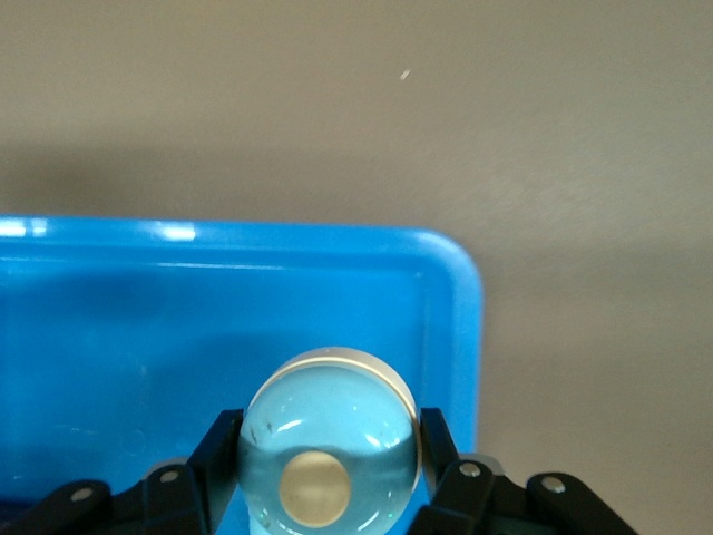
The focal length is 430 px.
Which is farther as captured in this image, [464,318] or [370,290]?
[370,290]

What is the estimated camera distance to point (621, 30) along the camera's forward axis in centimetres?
24.6

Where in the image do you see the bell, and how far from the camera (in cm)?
(330,453), 12.4 cm

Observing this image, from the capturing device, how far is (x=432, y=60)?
0.809ft

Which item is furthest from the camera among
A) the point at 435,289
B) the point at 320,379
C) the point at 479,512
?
the point at 435,289

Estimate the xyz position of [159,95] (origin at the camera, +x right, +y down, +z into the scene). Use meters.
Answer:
(-0.115, -0.100, 0.247)

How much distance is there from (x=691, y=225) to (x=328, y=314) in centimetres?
22.1

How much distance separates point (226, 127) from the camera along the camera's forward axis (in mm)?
248

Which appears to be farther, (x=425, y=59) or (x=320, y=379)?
(x=425, y=59)

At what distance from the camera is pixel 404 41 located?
0.807 ft

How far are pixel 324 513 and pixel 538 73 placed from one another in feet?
0.818

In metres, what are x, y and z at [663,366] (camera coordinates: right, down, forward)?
(0.184, 0.058, 0.257)

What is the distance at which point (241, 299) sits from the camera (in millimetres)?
250

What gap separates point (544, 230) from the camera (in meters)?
0.252

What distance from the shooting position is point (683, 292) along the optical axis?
10.03 inches

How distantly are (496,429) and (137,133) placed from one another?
27.5cm

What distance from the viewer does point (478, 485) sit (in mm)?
105

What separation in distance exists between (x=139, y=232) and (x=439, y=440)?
0.176m
